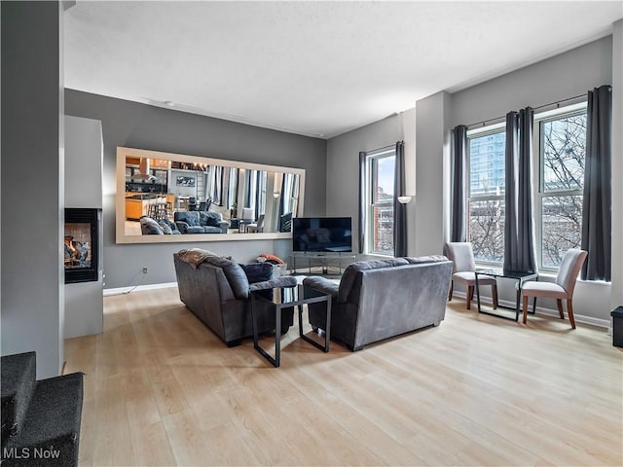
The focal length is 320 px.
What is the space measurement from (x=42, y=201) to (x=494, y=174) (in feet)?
16.9

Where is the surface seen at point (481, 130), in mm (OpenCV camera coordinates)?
(2491, -1506, 4742)

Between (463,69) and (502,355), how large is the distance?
3.49 metres

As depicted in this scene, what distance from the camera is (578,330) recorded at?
3.44m

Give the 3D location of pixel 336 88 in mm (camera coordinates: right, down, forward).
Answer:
(366, -2145, 4766)

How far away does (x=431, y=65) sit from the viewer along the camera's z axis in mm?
4094

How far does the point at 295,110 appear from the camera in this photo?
571 cm

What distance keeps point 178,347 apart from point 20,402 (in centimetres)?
151

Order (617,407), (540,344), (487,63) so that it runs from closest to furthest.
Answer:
1. (617,407)
2. (540,344)
3. (487,63)

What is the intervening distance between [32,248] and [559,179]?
533cm

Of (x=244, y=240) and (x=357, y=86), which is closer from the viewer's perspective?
(x=357, y=86)

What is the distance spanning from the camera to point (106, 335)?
10.8 ft

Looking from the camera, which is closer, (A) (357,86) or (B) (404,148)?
(A) (357,86)

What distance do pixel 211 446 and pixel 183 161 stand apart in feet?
16.0

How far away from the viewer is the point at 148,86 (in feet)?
15.4

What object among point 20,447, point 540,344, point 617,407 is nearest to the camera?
point 20,447

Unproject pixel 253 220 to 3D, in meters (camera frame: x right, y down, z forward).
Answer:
(-1.15, -0.26, 6.44)

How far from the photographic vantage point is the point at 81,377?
1983 millimetres

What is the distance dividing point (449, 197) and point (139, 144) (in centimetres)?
507

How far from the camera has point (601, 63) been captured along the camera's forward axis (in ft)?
11.6

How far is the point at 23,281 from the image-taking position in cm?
215

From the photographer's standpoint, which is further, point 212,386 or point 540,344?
point 540,344

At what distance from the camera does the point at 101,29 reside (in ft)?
11.0
